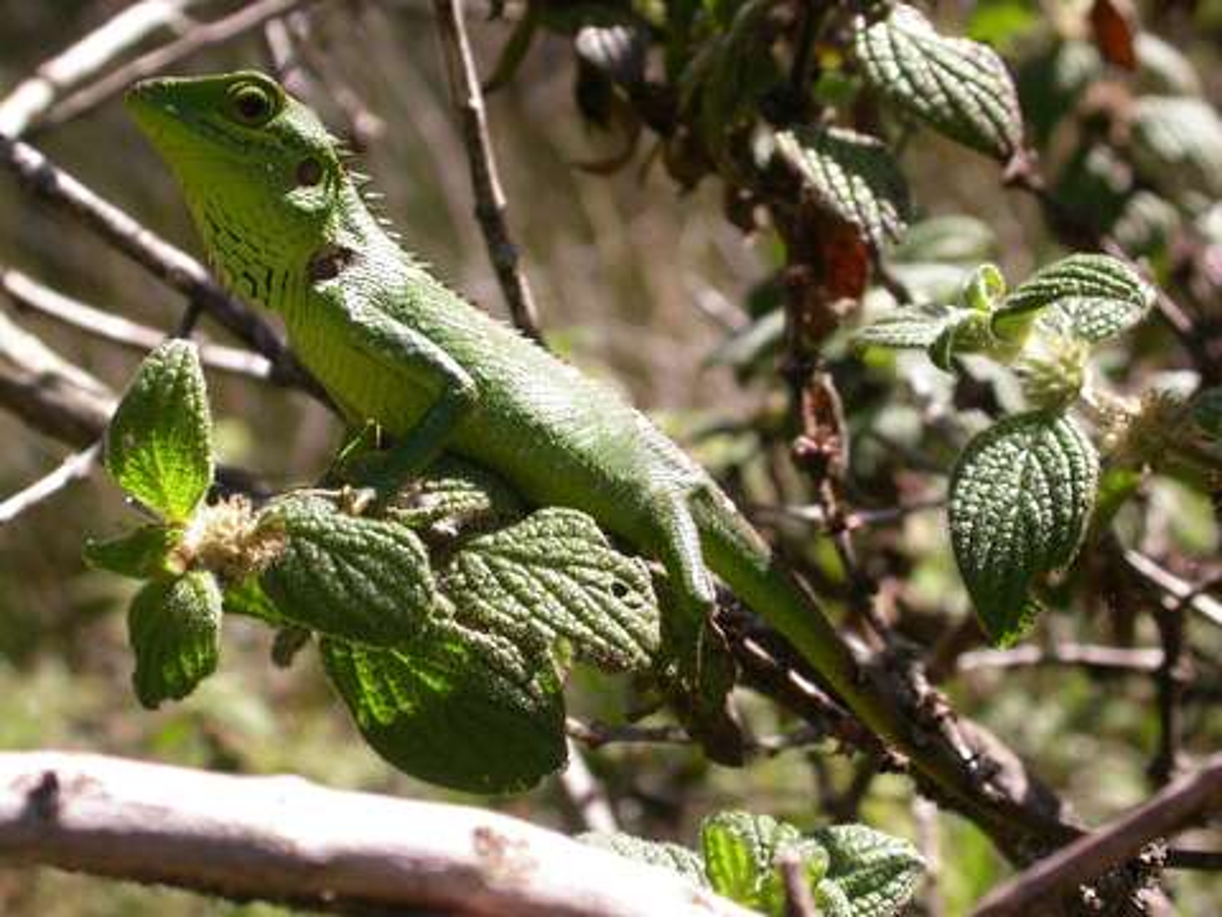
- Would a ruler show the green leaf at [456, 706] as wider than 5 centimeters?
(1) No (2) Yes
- 1
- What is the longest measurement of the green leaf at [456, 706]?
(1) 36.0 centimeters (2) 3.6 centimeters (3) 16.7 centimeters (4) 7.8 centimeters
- 2
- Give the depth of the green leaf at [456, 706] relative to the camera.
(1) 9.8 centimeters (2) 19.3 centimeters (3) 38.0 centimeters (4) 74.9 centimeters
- 3
